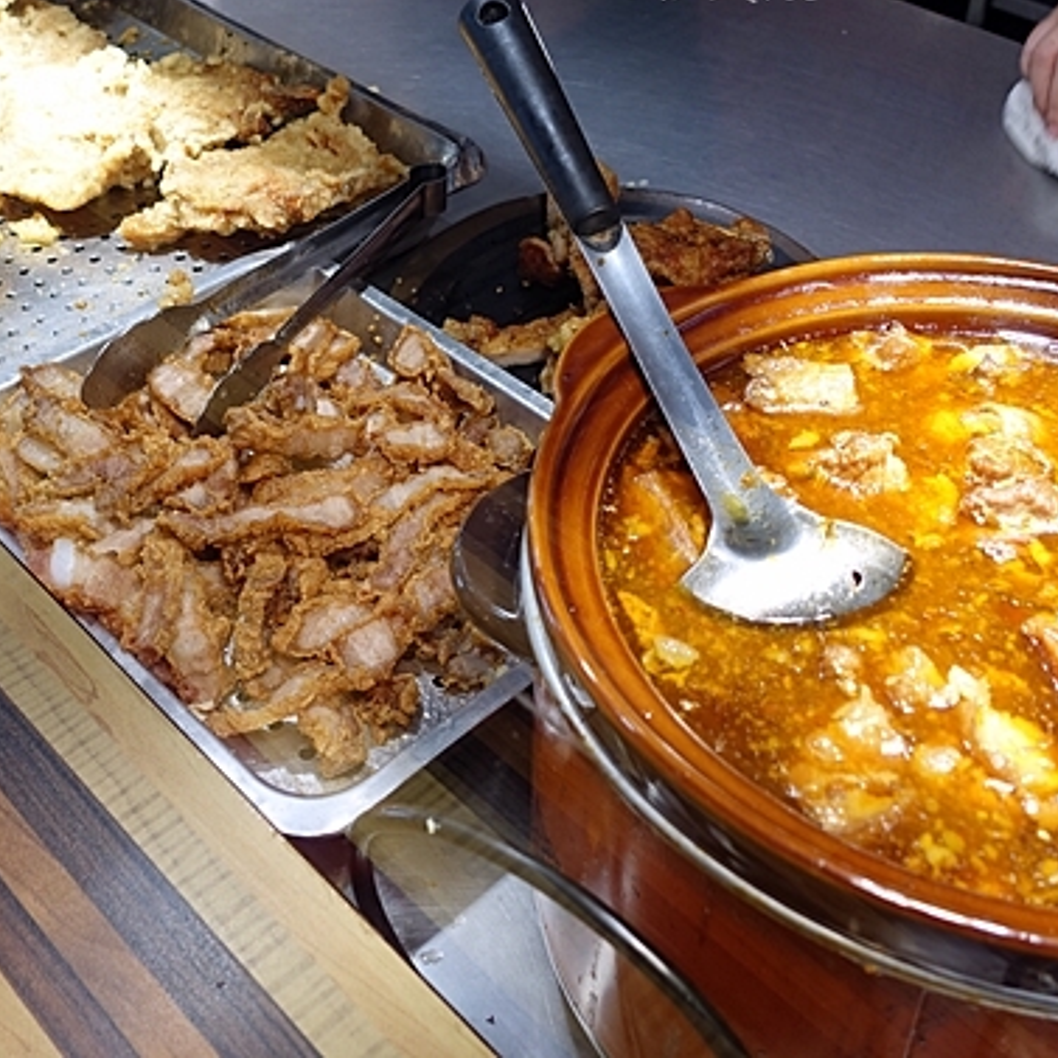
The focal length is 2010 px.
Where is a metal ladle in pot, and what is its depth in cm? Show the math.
Pixel: (742, 512)
Opposite edges: (472, 1), (820, 618)
Size in pixels = √((820 − 472)² + (618 − 1)²) = 708 px
True size ≈ 27.7 cm
Depth = focal length × true size ÷ size in pixels = 2010 × 27.7 ÷ 708 = 78.6 cm
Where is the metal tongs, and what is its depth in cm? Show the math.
Pixel: (253, 290)
Opposite edges: (88, 405), (444, 186)
Size in pixels = √((444 − 88)² + (405 − 186)²) = 418 px
True size ≈ 22.7 cm
Depth = focal length × true size ÷ size in pixels = 2010 × 22.7 ÷ 418 = 109.2 cm
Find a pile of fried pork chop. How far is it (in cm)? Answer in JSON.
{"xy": [54, 130], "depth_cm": 123.5}
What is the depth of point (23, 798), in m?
0.79
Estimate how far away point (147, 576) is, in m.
0.93
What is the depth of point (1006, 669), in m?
0.74
